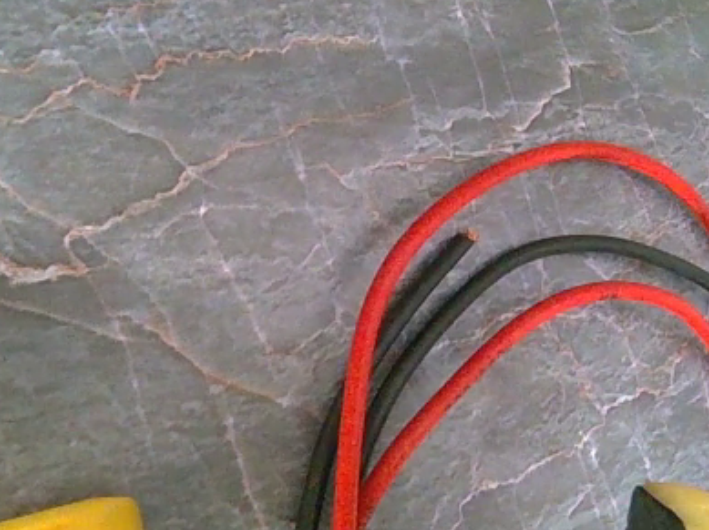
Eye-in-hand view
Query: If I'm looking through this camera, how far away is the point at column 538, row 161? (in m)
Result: 0.126 meters
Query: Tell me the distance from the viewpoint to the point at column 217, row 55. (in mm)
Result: 105 millimeters
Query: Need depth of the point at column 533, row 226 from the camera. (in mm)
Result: 129 millimeters
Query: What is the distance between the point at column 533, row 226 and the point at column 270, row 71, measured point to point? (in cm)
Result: 5.4 centimeters
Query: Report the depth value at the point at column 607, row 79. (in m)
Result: 0.139 meters
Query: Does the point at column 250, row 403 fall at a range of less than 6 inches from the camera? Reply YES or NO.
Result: YES
